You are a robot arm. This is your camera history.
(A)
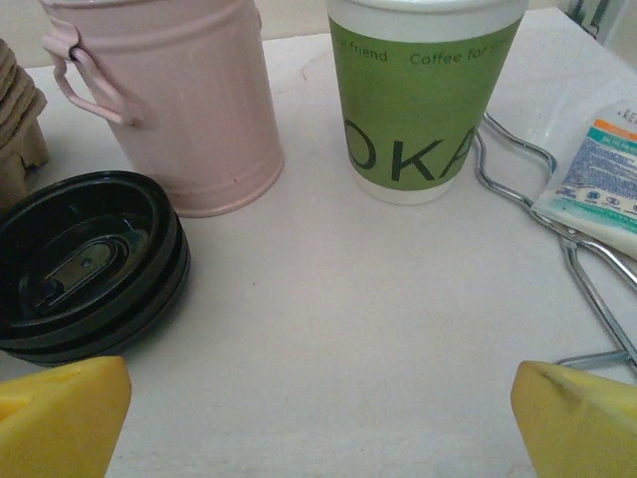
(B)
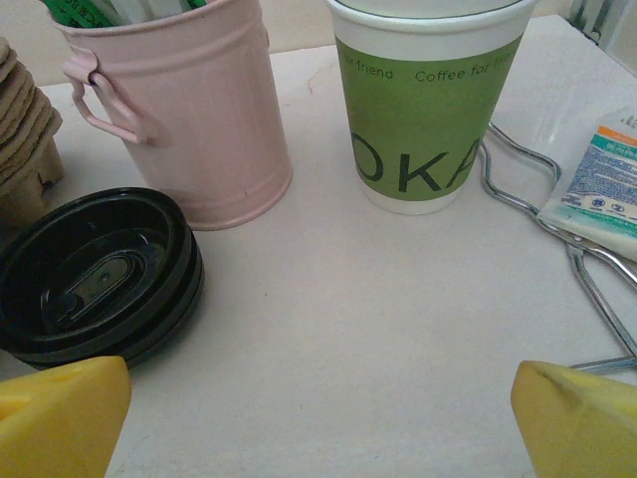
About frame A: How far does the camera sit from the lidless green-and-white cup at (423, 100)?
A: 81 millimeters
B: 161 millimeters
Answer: B: 161 millimeters
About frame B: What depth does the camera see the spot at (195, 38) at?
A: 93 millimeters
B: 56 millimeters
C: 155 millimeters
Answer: C: 155 millimeters
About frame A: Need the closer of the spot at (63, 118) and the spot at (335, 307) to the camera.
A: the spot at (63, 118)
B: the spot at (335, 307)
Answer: B: the spot at (335, 307)
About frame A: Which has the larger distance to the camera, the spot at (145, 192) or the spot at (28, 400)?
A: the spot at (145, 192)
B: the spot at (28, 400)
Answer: A: the spot at (145, 192)
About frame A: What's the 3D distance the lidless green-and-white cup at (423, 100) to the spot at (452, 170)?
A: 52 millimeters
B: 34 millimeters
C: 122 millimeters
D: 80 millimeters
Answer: A: 52 millimeters
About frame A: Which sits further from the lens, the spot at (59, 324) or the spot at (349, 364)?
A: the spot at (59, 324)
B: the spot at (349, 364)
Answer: B: the spot at (349, 364)
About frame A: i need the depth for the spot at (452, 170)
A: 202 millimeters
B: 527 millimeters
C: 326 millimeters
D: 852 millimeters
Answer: A: 202 millimeters
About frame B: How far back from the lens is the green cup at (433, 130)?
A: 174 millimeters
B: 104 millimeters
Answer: A: 174 millimeters
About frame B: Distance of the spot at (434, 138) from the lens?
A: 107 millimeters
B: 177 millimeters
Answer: B: 177 millimeters
